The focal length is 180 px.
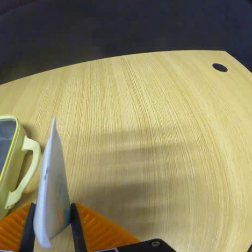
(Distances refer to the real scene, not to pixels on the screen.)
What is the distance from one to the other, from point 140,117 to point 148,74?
19.4 cm

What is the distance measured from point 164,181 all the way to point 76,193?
15.9 cm

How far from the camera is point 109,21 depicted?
18.03 inches

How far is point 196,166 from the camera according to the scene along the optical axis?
0.303 metres

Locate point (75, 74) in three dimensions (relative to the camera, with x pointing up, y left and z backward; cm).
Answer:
(20.6, 16.5, -56.6)

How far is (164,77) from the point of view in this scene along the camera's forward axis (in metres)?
0.493

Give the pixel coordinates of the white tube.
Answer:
(51, 187)

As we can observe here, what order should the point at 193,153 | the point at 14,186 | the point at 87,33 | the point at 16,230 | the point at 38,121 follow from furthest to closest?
the point at 87,33
the point at 38,121
the point at 193,153
the point at 14,186
the point at 16,230

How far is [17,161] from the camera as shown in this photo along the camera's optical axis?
0.282 metres

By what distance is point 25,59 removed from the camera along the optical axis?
0.533 m

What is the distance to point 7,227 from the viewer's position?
7.5cm

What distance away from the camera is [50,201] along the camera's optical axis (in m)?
0.097

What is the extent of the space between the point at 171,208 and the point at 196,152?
12.7 centimetres

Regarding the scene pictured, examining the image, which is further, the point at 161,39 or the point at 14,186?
the point at 161,39

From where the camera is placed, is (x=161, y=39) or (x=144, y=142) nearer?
(x=144, y=142)

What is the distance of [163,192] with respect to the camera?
0.911 ft

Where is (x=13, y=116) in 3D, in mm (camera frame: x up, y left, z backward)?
(29, 256, -339)

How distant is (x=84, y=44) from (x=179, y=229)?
2.019ft
